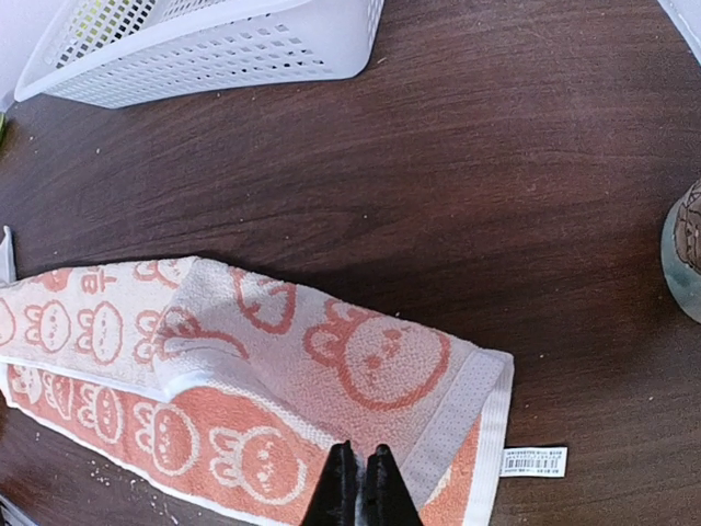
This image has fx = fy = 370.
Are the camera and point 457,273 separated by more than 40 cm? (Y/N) N
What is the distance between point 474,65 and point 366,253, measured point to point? ~13.4 cm
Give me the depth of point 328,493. ~6.7 cm
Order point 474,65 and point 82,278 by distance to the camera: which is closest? point 474,65
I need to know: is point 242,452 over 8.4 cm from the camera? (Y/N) Y
